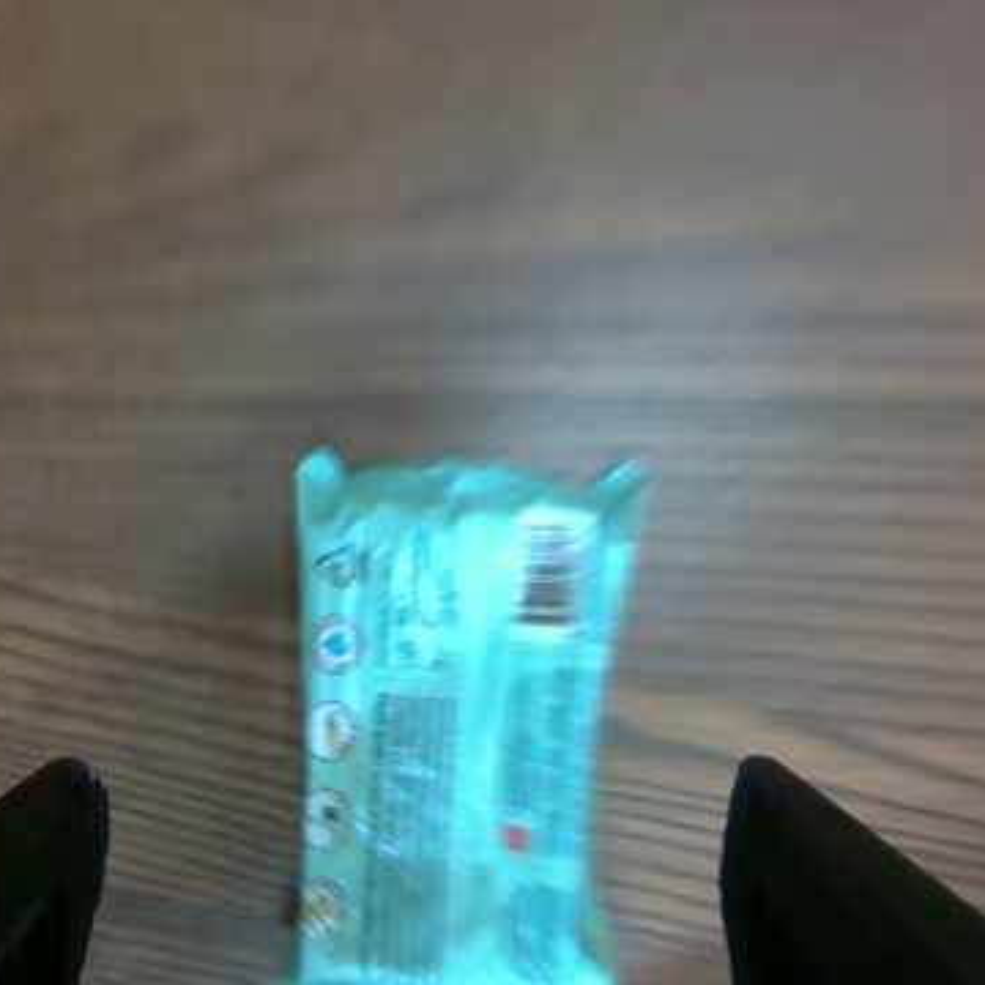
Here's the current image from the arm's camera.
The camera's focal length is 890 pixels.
Looking at this frame, should the TCP go left to align with the packet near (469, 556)?
1. Yes
2. No
Answer:
2.
The packet: how far in front of the fingers, along the direction the hand points?
1. 0.179 m
2. 0.105 m
3. 0.036 m
4. 0.062 m
Answer:
2.
